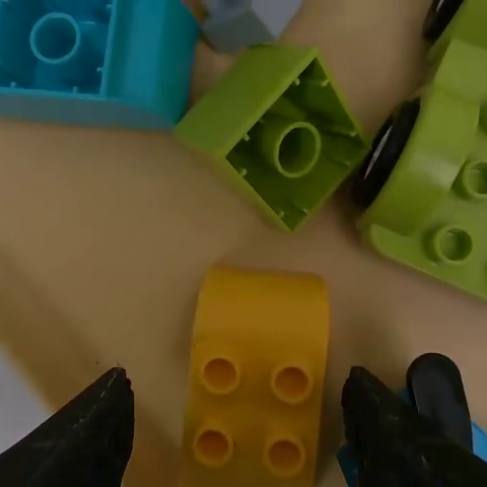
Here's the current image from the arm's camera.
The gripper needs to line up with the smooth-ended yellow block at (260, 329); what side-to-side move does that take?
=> 0.6 cm to the right
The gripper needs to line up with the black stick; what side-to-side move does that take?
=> 4.5 cm to the right
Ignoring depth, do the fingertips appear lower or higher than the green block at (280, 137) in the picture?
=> lower
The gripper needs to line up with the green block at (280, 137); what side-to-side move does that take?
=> 1.0 cm to the right
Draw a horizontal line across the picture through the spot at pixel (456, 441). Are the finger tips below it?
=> no
